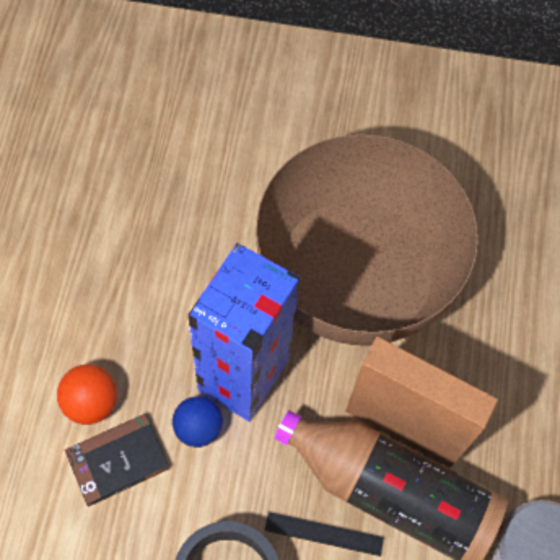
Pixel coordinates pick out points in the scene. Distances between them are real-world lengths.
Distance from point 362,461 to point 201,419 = 15 centimetres
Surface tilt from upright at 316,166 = 12°
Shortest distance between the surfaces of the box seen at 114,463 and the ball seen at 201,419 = 2 centimetres
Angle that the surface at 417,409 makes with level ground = 90°
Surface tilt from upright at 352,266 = 90°
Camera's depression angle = 66°
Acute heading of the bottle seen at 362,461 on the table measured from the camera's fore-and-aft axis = 67°
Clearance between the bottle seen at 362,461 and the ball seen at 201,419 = 5 centimetres
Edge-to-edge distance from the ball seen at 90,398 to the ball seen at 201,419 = 5 centimetres
